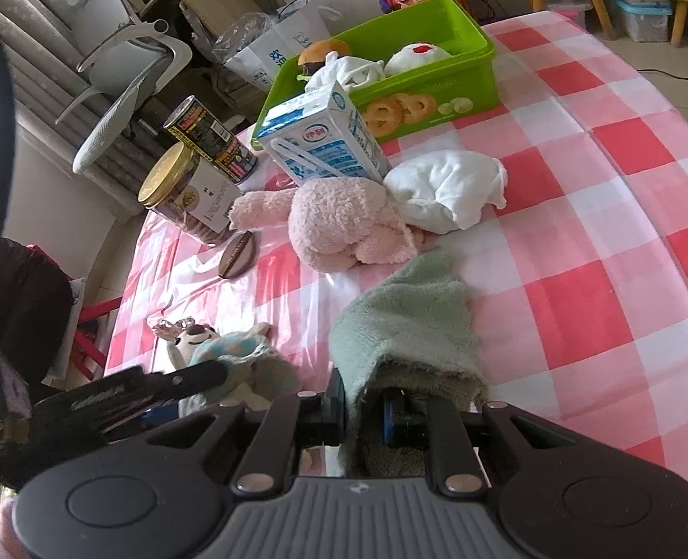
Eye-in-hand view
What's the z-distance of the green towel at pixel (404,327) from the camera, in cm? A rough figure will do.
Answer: The camera is 13 cm from the green towel at pixel (404,327).
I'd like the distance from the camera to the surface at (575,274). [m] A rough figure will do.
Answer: It's roughly 0.18 m from the lens.
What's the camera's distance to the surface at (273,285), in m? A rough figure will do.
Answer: Roughly 0.31 m.
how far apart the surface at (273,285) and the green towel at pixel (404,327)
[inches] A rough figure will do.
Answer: Approximately 8 in.
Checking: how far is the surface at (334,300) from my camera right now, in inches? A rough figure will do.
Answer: Depth: 10 in.
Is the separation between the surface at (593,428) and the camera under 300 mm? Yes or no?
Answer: yes
